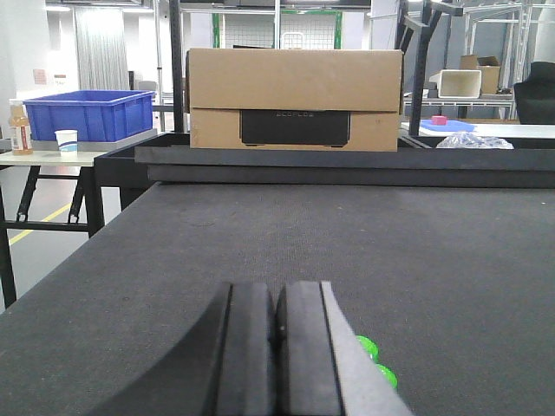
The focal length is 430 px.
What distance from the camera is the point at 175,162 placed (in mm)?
923

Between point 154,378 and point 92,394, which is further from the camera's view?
point 92,394

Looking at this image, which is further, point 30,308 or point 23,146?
point 23,146

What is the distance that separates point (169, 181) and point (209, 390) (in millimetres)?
929

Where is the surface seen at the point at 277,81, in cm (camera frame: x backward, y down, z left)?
(-91.1, -22.9, -2.2)

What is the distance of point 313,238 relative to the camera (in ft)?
2.12

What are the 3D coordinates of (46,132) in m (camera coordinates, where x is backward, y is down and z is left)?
(-1.473, -0.196, 0.756)

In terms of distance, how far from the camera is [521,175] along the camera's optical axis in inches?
36.49

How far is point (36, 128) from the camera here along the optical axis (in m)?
1.47

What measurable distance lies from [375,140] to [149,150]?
493mm

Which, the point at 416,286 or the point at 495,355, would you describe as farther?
the point at 416,286

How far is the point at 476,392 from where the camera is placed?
34.1 cm

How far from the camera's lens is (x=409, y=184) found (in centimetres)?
93.8

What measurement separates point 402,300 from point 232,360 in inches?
17.09

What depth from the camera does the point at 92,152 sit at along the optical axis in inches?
57.57

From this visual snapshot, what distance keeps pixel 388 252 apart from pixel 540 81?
8.819ft

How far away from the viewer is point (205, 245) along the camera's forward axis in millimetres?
617

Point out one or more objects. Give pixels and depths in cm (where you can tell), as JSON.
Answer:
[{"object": "blue bin", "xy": [88, 112], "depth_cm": 146.4}, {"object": "cardboard box", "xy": [295, 95], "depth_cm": 91.5}, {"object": "block", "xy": [368, 345]}]
